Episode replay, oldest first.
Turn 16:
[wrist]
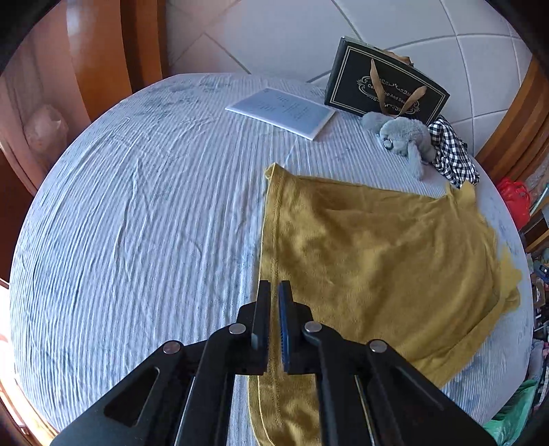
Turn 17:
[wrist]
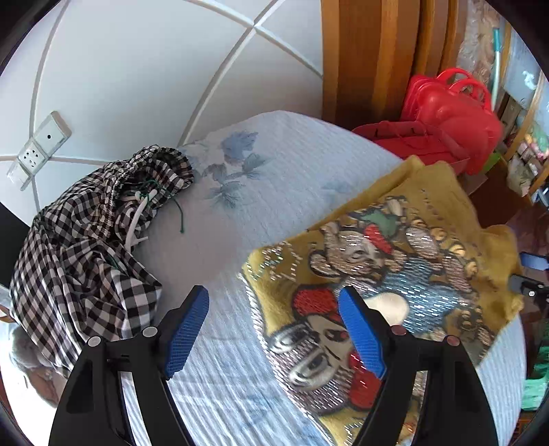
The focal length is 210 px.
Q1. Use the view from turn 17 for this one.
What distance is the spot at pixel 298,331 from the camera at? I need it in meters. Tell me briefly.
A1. Its depth is about 0.128 m.

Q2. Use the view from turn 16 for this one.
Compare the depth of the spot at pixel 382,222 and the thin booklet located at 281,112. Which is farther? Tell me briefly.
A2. I think the thin booklet located at 281,112.

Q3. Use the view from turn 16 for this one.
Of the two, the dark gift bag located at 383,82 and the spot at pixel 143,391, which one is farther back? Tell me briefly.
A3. The dark gift bag located at 383,82 is the more distant one.

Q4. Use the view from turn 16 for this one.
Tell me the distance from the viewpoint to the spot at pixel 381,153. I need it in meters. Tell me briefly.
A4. Around 0.365 m.

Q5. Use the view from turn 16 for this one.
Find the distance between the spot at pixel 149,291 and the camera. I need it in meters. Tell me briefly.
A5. The depth is 0.194 m.

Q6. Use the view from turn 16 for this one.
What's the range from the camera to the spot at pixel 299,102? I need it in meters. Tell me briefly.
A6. Roughly 0.417 m.

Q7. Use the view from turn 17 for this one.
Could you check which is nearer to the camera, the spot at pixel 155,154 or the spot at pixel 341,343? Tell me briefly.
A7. I'd say the spot at pixel 341,343.

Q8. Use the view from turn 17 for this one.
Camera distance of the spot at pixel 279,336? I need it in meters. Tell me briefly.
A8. That's 0.127 m.

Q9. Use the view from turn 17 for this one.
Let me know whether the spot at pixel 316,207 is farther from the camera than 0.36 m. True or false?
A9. false

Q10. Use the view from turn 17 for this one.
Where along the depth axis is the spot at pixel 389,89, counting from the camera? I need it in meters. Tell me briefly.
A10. Approximately 0.354 m.

